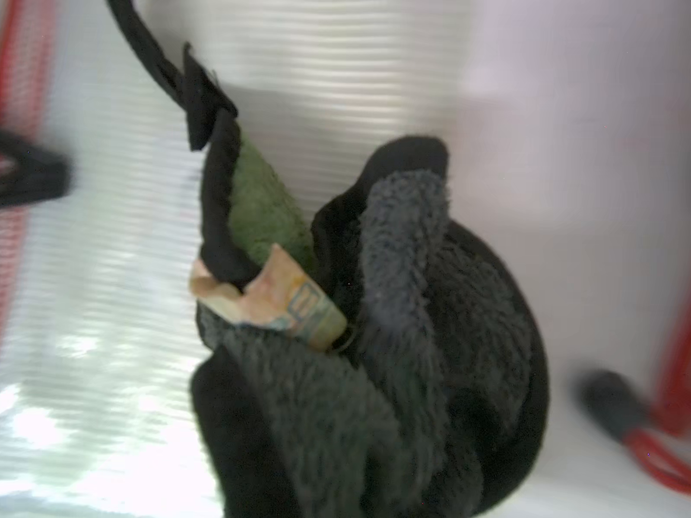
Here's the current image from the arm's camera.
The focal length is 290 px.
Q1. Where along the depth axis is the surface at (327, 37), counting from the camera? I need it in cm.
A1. Around 10.6 centimeters.

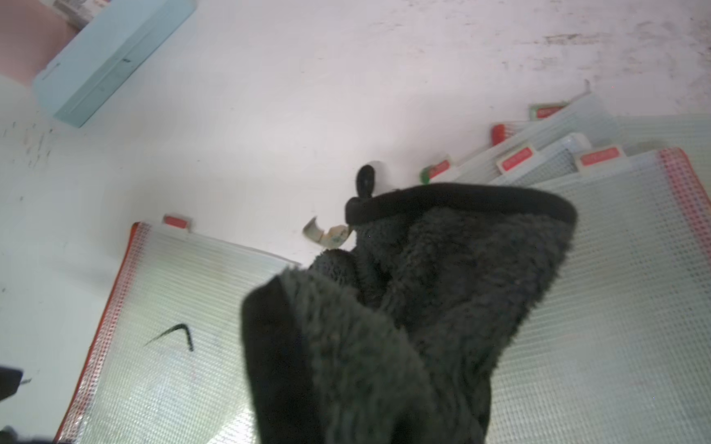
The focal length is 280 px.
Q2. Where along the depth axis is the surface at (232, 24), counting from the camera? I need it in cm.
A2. Around 29.5 centimeters.

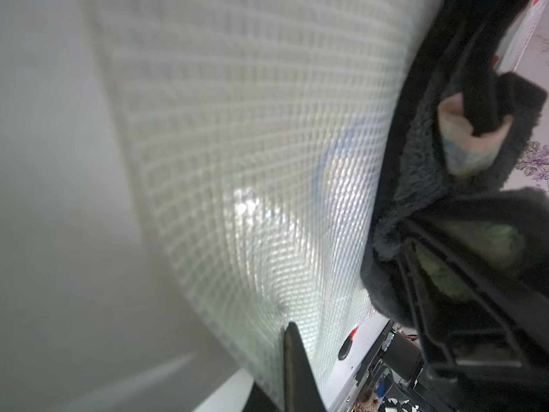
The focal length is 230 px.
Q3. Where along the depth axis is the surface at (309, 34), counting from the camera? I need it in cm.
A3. Around 4.8 centimeters.

